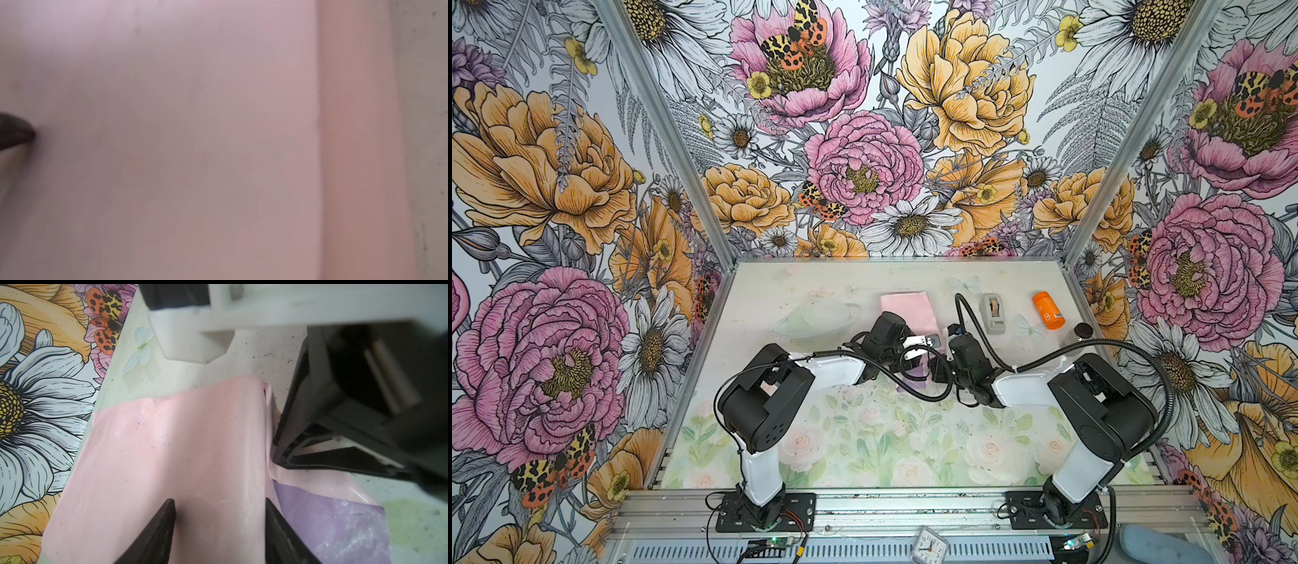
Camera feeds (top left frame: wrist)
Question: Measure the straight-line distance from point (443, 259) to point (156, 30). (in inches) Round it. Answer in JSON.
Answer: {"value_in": 4}

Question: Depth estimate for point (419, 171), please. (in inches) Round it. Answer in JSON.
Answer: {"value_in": 4}

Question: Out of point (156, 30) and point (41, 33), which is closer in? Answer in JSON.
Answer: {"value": "point (156, 30)"}

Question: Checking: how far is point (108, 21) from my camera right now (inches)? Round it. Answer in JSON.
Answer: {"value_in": 3}

